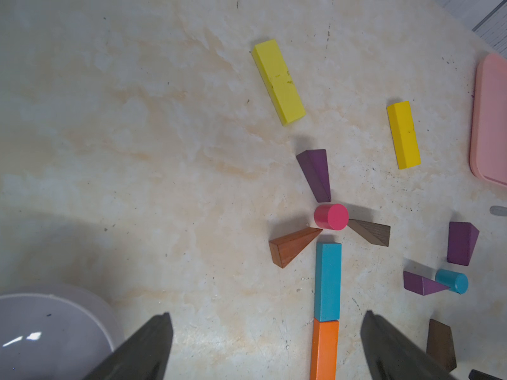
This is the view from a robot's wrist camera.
- Which way should I jog the tool to line it up with the blue cylinder at pixel (451, 279), left or right?
A: left B: right
- B
- fingertips—the yellow bar at pixel (271, 65) distance?
A: 25 centimetres B: 13 centimetres
- A
- What lateral offset separates the pink cylinder at pixel (330, 214) from the gripper's fingertips?
A: right 8 centimetres B: left 8 centimetres
- A
- Looking at this frame, how far are the fingertips from the orange bar at pixel (324, 355)?
A: 22 centimetres B: 39 centimetres
- A
- How far does the arm still need to advance before the fingertips are even with the blue cylinder at pixel (451, 279)?
A: 17 centimetres B: 12 centimetres C: 8 centimetres D: 5 centimetres
- A
